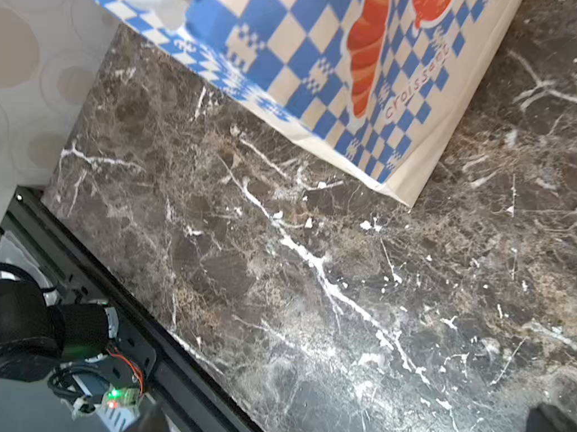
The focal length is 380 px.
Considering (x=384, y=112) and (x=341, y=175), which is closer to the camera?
(x=384, y=112)

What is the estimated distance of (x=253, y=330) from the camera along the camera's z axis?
40.7cm

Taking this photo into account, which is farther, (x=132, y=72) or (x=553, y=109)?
(x=132, y=72)

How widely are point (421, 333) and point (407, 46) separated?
222 millimetres

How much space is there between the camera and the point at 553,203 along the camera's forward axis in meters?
0.270

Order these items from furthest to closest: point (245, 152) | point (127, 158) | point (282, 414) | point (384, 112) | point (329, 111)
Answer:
point (127, 158), point (245, 152), point (282, 414), point (384, 112), point (329, 111)

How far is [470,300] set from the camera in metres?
0.293

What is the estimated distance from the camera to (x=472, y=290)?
29.4 centimetres

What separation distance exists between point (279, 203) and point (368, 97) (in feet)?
0.776

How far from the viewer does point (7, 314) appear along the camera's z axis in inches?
16.22

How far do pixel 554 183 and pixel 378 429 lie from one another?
0.805 ft

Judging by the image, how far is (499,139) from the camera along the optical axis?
0.980 feet

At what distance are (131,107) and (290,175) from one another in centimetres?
29.1

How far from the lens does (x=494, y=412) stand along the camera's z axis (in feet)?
0.897

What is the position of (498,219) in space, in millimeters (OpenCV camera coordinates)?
(177, 3, 290)

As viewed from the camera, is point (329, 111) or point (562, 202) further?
point (562, 202)

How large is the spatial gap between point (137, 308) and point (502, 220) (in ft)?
1.413

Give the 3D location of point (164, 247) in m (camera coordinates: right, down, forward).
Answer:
(-0.147, 0.036, 0.495)

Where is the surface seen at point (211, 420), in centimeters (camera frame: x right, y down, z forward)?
(-7.8, 20.2, 41.9)

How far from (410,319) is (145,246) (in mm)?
348

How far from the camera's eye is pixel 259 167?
1.423ft

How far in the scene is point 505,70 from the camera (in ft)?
0.998

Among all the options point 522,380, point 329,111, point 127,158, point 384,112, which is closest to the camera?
point 329,111
